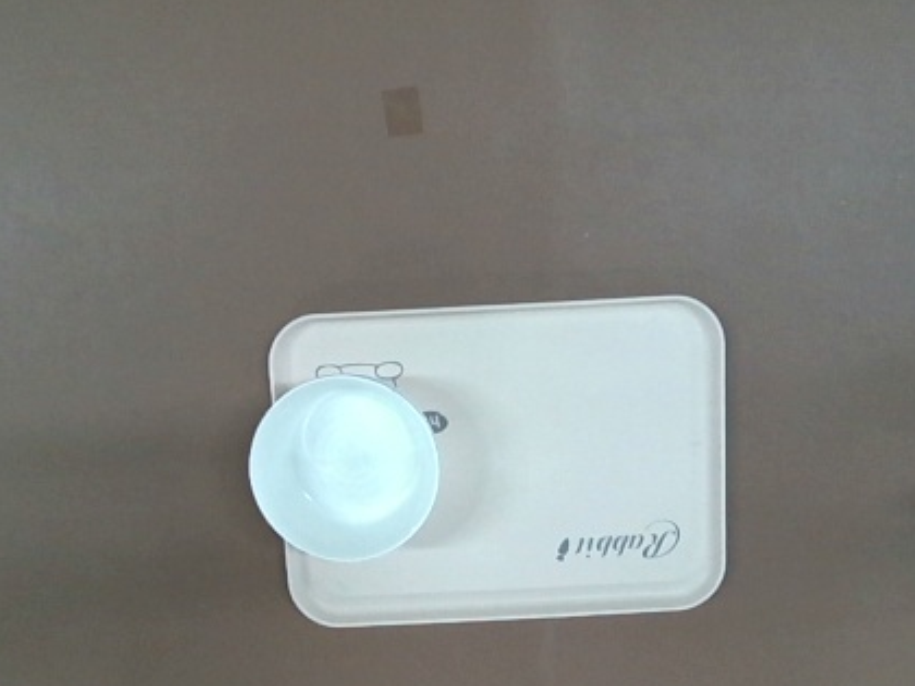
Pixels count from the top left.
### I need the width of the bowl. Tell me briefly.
About 12.0 cm.

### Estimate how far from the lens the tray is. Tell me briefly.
It's about 58.2 cm away.

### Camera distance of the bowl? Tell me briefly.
About 57.1 cm from the camera.

